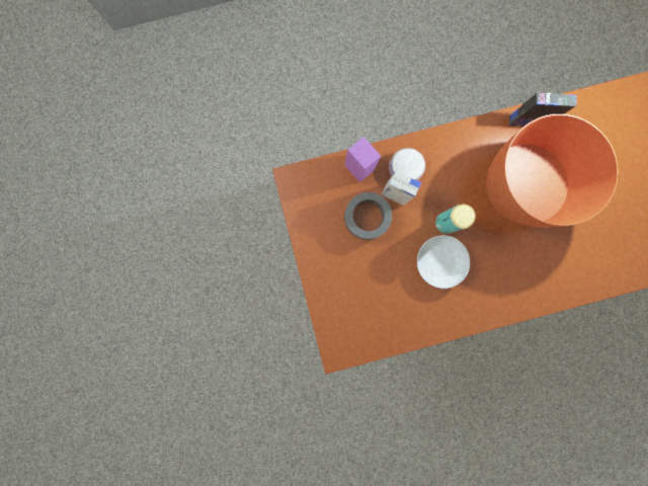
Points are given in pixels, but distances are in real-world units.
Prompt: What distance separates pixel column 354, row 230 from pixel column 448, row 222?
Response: 213 millimeters.

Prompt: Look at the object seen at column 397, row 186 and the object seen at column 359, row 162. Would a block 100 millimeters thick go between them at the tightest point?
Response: No.

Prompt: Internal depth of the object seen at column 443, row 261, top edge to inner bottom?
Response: 32 millimeters.

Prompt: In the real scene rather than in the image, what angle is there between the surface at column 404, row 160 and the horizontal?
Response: 0 degrees.

